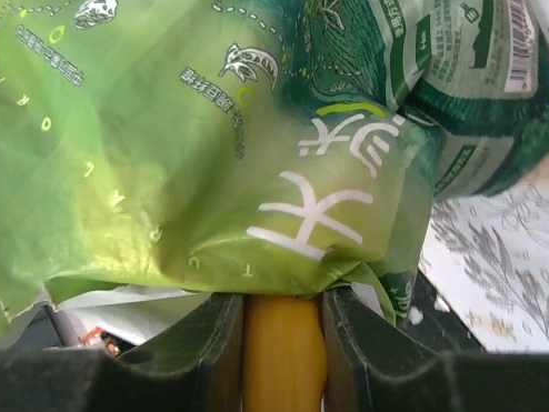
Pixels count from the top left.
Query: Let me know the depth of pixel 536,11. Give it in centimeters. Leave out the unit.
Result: 17.7
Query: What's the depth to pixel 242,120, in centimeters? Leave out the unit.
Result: 11.6
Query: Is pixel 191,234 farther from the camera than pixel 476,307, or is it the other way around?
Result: pixel 476,307
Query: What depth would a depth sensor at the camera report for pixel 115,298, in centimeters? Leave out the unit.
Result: 11.6
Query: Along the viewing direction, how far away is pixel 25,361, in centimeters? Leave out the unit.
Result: 3.4
